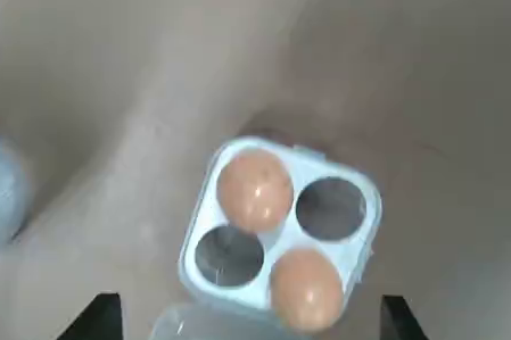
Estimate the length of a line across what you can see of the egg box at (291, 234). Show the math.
Actual size: about 10.7 cm
Edges: (195, 208), (368, 255)
Size in pixels = sqrt((368 - 195)^2 + (255 - 208)^2) = 179 px
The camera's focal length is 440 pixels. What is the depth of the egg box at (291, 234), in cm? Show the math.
Distance from the camera = focal length * actual size / size in pixels = 440 * 10.7 / 179 = 26.3 cm
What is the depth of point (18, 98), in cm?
27.2
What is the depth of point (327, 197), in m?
0.270
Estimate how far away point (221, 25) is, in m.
0.267
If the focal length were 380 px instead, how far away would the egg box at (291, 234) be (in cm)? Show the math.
Distance from the camera = focal length * actual size / size in pixels = 380 * 10.7 / 179 = 22.7 cm
